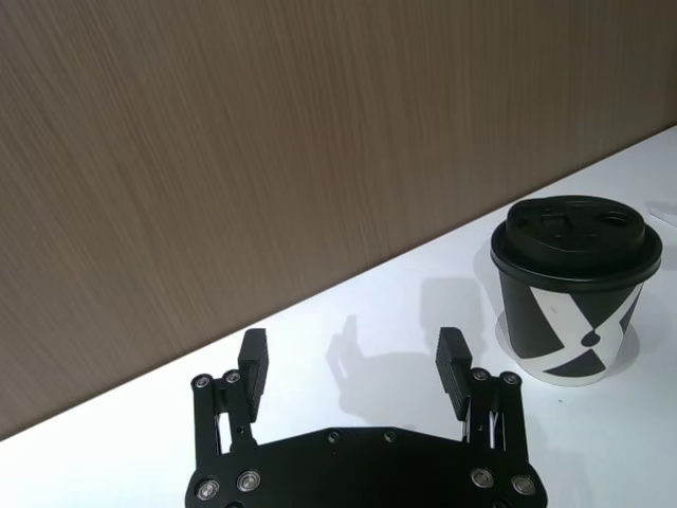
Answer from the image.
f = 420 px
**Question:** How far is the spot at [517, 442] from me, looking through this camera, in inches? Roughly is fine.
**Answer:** 5 inches

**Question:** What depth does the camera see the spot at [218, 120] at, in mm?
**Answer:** 323 millimeters

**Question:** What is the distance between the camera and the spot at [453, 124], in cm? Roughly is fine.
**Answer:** 43 centimeters

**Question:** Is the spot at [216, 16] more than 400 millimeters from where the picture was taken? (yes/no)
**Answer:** No

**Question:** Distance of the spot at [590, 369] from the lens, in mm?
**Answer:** 260 millimeters

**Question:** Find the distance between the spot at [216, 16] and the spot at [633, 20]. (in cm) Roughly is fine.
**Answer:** 49 centimeters

